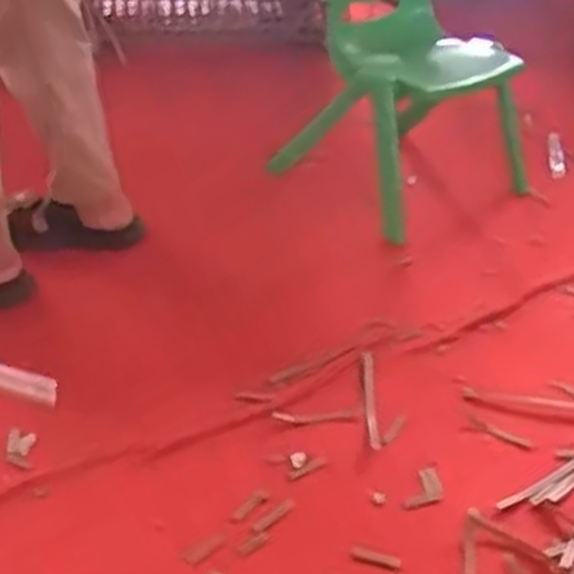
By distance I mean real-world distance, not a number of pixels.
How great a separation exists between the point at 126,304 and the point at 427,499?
0.60 m

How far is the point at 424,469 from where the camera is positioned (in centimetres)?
120.9

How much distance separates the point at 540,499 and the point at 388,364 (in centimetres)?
30.2

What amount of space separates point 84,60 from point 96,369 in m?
0.48

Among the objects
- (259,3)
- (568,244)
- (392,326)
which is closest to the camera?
(392,326)

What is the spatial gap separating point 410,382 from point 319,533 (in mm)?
309

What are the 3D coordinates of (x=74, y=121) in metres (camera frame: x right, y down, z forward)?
(-0.326, -0.254, 1.443)

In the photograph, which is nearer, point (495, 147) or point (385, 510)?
point (385, 510)

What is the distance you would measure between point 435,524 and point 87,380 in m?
0.57

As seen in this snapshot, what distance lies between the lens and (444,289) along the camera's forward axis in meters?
1.58

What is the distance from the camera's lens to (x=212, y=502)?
115.9cm

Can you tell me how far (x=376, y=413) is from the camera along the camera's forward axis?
4.250ft

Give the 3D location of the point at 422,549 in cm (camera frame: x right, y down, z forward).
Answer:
(15.6, 30.6, 111.3)

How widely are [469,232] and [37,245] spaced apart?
0.78 meters

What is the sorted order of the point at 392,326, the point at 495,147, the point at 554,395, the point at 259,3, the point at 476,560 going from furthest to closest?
the point at 259,3 → the point at 495,147 → the point at 392,326 → the point at 554,395 → the point at 476,560

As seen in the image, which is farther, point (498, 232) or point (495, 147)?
point (495, 147)

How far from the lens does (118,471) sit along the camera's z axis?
47.25 inches

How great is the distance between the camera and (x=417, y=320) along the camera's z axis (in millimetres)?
1522

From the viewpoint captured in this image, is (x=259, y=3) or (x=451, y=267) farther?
(x=259, y=3)

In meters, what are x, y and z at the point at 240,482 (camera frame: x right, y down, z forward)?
(-0.059, 0.243, 1.177)

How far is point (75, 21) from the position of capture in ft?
4.66

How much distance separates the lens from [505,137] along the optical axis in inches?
77.46

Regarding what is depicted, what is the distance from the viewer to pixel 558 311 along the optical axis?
155.1 centimetres
